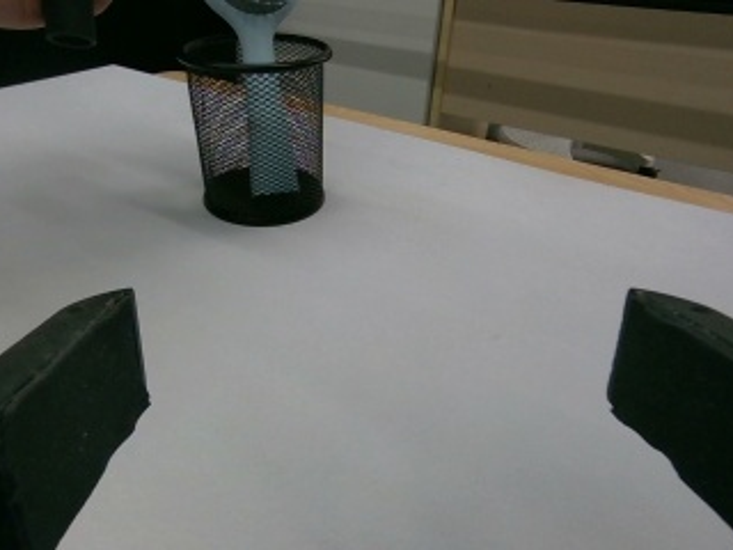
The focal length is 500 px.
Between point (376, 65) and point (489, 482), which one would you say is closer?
point (489, 482)

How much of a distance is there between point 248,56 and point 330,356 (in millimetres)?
204

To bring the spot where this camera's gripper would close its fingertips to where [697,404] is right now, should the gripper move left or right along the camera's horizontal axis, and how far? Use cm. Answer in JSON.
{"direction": "right", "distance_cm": 4.8}

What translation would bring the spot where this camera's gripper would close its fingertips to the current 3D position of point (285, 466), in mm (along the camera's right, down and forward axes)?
(-30, 61, 62)

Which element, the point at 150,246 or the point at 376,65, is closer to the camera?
the point at 150,246

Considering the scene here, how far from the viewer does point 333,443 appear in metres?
0.184

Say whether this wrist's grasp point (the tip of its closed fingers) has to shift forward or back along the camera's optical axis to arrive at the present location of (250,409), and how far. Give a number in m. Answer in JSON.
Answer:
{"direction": "forward", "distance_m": 0.081}

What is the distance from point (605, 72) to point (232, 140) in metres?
1.270

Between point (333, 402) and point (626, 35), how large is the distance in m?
1.332

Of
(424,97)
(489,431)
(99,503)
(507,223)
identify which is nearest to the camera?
(99,503)

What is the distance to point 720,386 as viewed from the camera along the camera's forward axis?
73 millimetres

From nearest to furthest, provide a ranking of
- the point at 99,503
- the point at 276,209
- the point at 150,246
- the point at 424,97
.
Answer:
the point at 99,503 < the point at 150,246 < the point at 276,209 < the point at 424,97

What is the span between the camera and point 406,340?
9.22 inches

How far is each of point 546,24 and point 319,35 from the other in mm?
697

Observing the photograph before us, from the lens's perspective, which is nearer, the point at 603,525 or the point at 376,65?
the point at 603,525

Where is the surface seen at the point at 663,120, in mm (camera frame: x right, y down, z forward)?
(724, -379, 1267)

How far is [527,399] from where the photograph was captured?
20.9 centimetres

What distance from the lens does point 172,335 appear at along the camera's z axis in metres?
0.224

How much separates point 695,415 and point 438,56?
1521 millimetres

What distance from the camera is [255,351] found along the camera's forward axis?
0.220 m

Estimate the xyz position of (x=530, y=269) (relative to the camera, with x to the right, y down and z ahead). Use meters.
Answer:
(0.092, -0.003, 0.290)

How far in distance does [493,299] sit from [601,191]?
0.585 ft

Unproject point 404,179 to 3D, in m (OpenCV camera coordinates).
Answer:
(0.028, -0.073, 0.384)

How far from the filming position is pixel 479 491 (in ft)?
0.567

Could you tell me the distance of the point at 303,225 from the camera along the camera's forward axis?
31.6 centimetres

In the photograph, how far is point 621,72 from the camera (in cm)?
125.4

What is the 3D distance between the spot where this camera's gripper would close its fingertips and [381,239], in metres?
0.197
